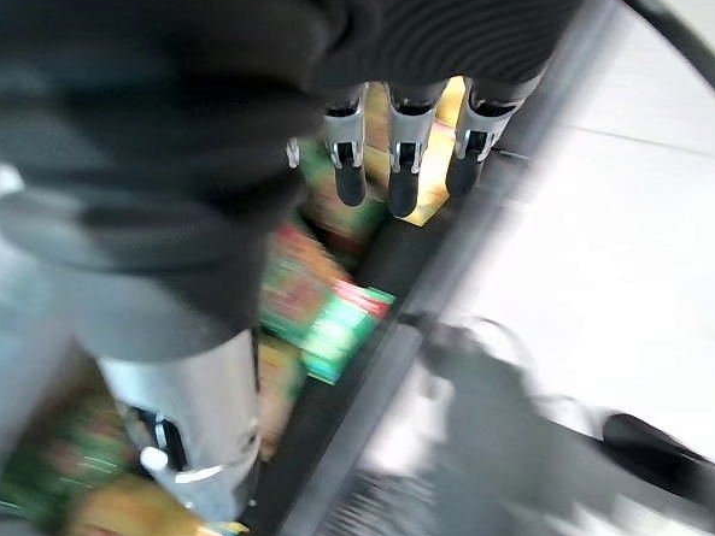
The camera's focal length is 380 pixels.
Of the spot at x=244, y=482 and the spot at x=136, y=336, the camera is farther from the spot at x=244, y=482.
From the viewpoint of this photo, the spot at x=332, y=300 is 57cm away.
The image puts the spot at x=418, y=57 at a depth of 7cm.
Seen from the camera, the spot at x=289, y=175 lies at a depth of 6cm.
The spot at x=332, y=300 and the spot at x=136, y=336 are 51cm apart.
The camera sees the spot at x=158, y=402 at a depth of 7cm.
